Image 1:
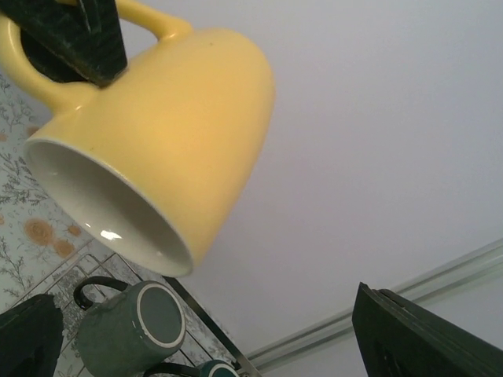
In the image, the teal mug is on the left.
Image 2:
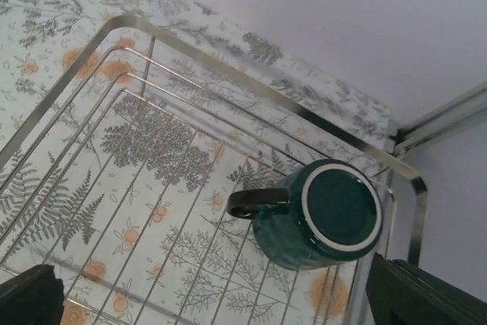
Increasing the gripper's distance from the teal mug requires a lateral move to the left.
